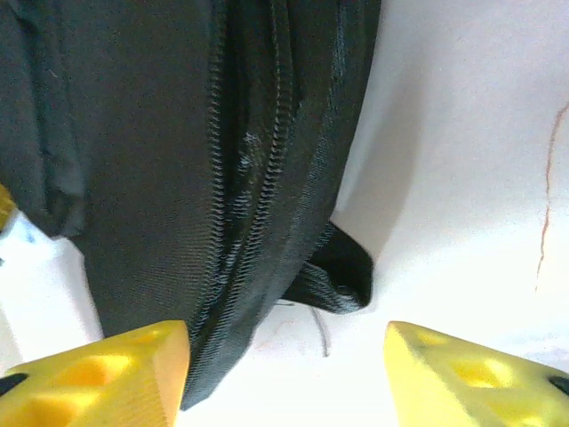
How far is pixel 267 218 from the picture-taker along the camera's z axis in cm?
9.5

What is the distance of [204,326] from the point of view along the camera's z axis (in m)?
0.11

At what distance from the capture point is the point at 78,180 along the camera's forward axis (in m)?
0.23

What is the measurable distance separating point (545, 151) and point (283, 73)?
0.09 metres

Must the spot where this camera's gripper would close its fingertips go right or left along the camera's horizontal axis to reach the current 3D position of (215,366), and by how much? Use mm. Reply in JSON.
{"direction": "left", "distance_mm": 25}

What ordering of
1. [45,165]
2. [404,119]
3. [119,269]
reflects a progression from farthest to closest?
[45,165] → [119,269] → [404,119]

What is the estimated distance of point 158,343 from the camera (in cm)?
7.6

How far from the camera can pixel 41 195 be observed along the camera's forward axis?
24.9 cm

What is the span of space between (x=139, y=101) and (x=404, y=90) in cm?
11.2

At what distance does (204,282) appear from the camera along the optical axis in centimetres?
10.5

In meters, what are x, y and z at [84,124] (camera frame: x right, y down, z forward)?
(-0.115, -0.052, 0.201)

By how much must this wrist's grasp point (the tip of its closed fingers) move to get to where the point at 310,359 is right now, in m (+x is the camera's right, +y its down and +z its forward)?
(0.015, 0.051, 0.107)

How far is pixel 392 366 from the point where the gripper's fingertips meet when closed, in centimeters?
2.8

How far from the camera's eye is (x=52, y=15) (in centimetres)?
18.9

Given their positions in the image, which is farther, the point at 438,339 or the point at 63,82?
the point at 63,82

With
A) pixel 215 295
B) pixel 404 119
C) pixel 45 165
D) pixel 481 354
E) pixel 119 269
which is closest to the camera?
pixel 481 354

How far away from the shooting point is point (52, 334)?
493mm

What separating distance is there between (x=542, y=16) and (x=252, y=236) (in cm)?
11.2

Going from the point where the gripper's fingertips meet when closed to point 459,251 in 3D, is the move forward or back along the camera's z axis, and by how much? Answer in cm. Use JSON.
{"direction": "forward", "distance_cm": 4.4}

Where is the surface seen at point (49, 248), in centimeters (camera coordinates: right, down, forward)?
(-27.9, 4.2, 41.4)

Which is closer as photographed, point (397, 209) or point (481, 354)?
point (481, 354)

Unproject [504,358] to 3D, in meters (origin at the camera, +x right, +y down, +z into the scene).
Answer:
(0.045, 0.030, 0.071)

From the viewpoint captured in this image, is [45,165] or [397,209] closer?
[397,209]

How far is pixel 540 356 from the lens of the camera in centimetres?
13.0

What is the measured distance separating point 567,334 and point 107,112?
0.723ft

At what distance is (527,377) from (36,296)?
59.6 cm

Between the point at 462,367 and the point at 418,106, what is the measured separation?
9.8cm
